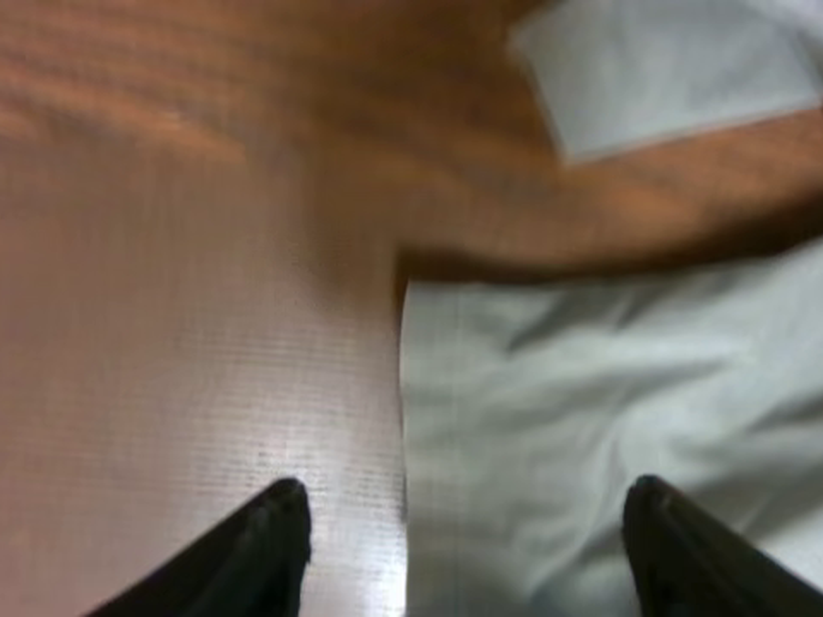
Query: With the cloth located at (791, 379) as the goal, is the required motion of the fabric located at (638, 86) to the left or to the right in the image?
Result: right
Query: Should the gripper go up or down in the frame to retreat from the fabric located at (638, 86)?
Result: down
